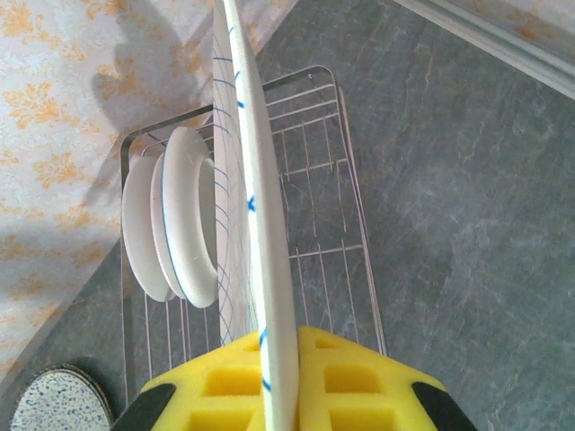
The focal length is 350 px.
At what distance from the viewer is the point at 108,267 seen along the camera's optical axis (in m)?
0.61

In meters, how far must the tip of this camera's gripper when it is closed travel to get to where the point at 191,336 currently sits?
0.48

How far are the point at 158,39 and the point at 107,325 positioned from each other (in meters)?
0.46

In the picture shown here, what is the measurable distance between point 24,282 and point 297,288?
1.387 ft

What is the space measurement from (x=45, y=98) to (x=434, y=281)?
0.48m

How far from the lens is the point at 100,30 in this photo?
0.37 m

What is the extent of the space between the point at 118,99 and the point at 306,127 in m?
0.25

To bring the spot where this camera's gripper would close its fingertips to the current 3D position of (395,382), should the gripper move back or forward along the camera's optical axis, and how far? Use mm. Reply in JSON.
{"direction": "back", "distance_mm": 30}

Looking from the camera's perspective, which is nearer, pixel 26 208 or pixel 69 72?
pixel 69 72

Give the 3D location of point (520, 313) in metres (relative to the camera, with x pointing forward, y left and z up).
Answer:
(0.365, -0.241, -0.106)

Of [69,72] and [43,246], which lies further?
[43,246]

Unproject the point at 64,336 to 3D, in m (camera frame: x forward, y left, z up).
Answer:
(0.629, 0.411, -0.224)

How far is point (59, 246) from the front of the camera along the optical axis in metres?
0.53

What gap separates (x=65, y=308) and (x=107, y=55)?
472 mm

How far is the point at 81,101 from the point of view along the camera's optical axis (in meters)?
0.41

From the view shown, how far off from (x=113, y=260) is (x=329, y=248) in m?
0.39

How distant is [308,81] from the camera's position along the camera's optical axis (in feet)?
1.63

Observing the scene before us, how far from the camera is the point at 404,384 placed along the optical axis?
63 millimetres

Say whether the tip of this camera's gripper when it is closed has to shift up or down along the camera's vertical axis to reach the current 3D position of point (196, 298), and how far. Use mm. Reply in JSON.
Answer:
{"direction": "down", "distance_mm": 50}

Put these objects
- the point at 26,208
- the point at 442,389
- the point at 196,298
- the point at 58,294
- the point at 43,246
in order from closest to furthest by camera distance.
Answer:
the point at 442,389, the point at 196,298, the point at 26,208, the point at 43,246, the point at 58,294

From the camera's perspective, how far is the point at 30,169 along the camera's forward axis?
0.42 meters

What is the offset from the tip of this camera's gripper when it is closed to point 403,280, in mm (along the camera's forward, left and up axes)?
(321, -133, -45)

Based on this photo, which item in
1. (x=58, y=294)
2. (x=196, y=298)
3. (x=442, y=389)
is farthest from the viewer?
(x=58, y=294)

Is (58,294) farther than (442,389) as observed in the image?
Yes

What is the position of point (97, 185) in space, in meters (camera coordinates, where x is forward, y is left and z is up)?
(0.505, 0.280, 0.039)

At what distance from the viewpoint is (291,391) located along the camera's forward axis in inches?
2.37

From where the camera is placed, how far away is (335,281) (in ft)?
1.46
